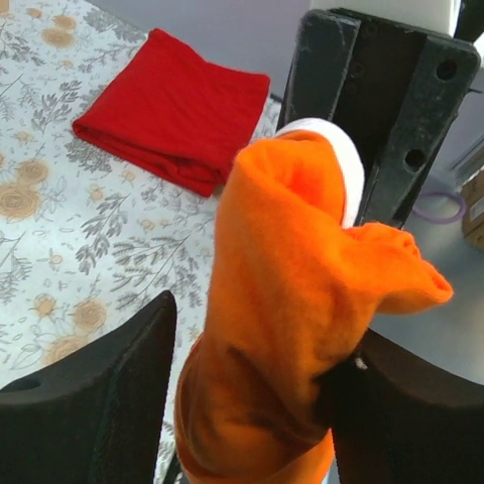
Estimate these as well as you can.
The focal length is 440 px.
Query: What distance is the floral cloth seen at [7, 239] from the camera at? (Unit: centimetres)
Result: ~39.6 centimetres
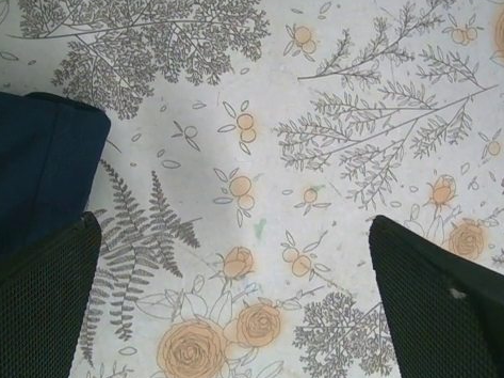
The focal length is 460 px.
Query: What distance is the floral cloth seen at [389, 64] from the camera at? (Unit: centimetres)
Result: ~28.0 centimetres
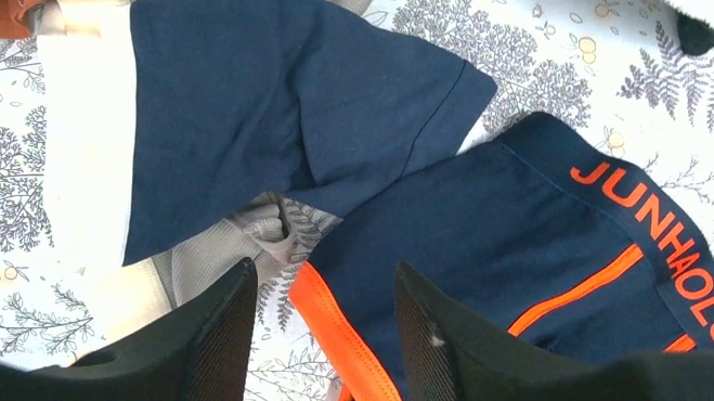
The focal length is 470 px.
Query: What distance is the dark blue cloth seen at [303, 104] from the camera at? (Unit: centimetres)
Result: ~23.6 centimetres
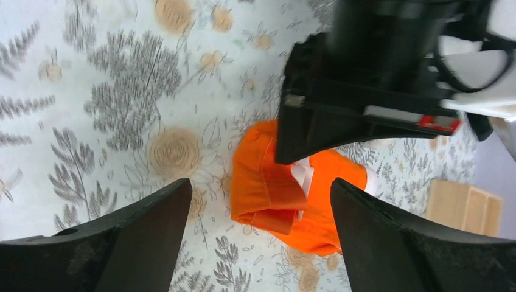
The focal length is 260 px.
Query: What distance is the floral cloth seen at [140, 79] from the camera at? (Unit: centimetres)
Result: ~18.7 centimetres
